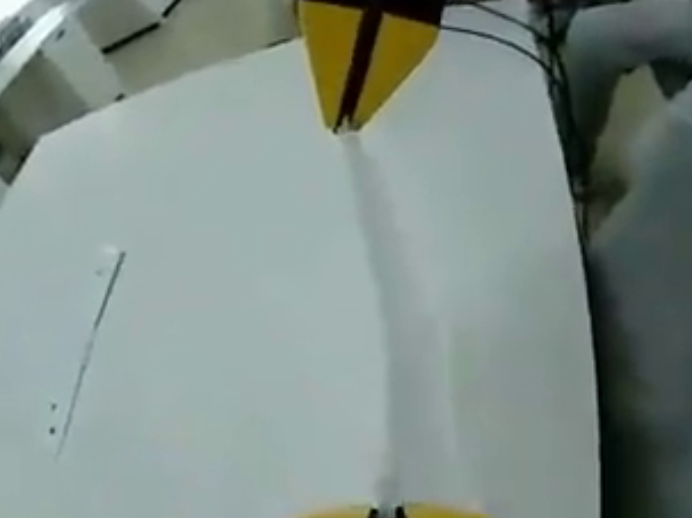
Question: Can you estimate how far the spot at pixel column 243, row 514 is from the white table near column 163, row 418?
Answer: Between the white table near column 163, row 418 and the spot at pixel column 243, row 514, the distance is 142 millimeters.

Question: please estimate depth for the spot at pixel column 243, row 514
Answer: The spot at pixel column 243, row 514 sits 372 millimeters from the camera.

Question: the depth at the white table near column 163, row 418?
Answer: The white table near column 163, row 418 is at a depth of 457 millimeters.

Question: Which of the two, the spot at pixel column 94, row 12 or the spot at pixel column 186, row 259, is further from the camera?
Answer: Comparing the spot at pixel column 186, row 259 and the spot at pixel column 94, row 12, the more distant object is the spot at pixel column 94, row 12.

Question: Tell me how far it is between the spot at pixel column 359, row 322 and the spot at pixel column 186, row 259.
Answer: A straight line from the spot at pixel column 359, row 322 to the spot at pixel column 186, row 259 would be 258 millimeters long.

